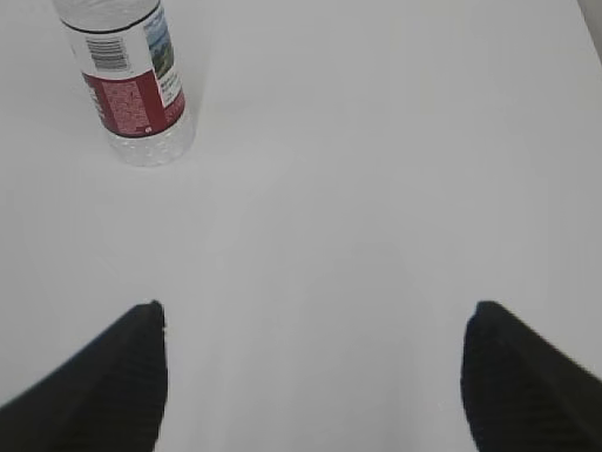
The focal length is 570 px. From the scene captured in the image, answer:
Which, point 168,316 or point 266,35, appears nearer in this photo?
point 168,316

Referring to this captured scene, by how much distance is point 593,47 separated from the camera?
524 mm

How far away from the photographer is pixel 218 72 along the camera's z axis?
1.659ft

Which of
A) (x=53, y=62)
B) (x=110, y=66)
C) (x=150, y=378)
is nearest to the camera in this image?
(x=150, y=378)

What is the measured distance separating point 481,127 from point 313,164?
0.472 feet

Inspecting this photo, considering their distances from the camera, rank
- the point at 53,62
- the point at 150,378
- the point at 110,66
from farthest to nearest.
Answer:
the point at 53,62 > the point at 110,66 > the point at 150,378

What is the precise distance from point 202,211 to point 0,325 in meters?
0.144

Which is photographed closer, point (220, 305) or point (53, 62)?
point (220, 305)

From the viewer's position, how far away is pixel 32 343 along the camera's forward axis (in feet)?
1.185

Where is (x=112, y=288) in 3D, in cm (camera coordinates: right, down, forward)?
(-12.3, 4.0, 38.3)

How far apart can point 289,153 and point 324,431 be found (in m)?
0.212

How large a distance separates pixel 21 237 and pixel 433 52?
0.374 m

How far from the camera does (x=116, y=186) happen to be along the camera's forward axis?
43.3 cm

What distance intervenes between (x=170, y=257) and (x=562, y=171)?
30.0 cm

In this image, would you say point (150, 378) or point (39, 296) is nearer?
point (150, 378)

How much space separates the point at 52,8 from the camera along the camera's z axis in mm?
554

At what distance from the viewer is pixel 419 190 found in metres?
0.428

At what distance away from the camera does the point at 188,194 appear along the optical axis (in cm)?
42.8

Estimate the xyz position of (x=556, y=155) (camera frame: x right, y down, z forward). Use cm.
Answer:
(20.1, -5.5, 44.8)

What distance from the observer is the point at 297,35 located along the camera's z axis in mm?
535

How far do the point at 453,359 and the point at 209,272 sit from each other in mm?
166

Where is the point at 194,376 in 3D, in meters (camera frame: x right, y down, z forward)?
(-0.063, 0.089, 0.348)

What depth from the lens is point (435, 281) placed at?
15.13 inches
